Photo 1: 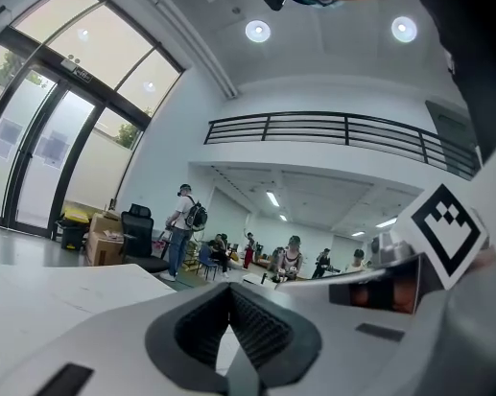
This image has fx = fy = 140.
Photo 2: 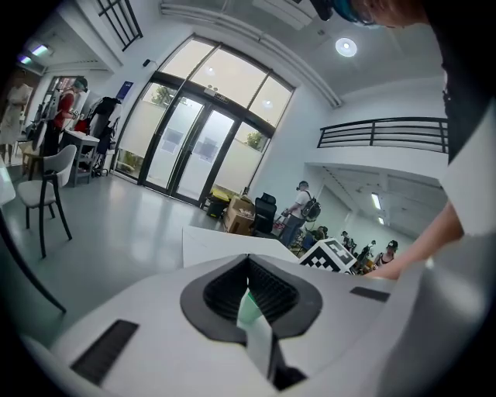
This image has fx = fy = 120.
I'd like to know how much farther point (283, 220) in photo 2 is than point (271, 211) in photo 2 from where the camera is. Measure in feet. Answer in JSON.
{"estimate_ft": 2.3}
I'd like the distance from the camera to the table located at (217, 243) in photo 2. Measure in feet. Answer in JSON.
{"estimate_ft": 1.7}
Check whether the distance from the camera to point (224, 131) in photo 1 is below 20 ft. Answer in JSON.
{"estimate": true}
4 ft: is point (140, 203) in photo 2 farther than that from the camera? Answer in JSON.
{"estimate": true}
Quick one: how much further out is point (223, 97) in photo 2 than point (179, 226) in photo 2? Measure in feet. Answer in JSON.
{"estimate_ft": 1.6}
